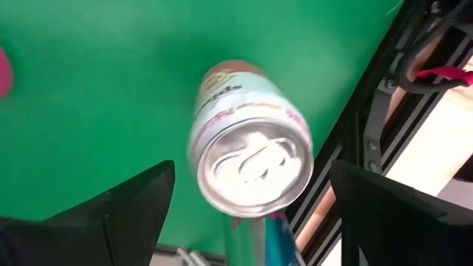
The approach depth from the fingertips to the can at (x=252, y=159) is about 0.7 centimetres.
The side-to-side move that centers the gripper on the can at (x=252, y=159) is 0.2 centimetres to the left.
